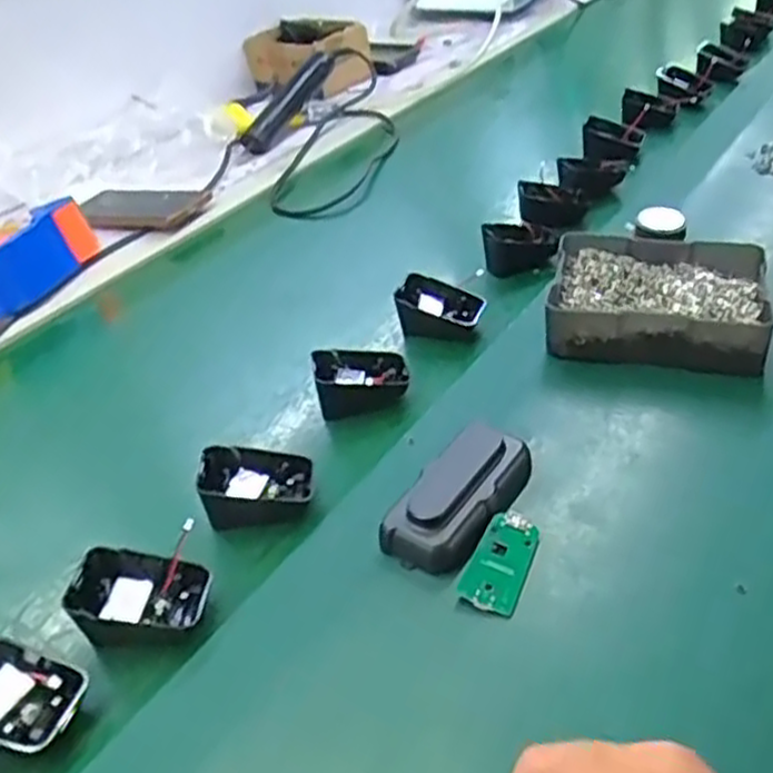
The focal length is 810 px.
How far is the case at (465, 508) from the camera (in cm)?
48.6
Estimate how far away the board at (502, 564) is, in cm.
45.3
